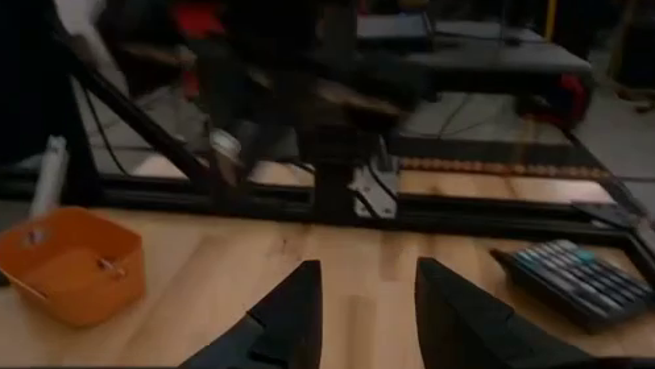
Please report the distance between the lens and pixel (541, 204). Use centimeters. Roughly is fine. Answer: It's 59 cm away.
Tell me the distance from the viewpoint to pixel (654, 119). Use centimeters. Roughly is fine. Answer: Around 332 cm.
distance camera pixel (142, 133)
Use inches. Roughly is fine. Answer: Looks like 22 in.
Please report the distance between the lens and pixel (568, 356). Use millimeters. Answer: I'd say 60 mm.
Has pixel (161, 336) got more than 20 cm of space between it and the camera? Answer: Yes
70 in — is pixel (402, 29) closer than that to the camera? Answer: Yes
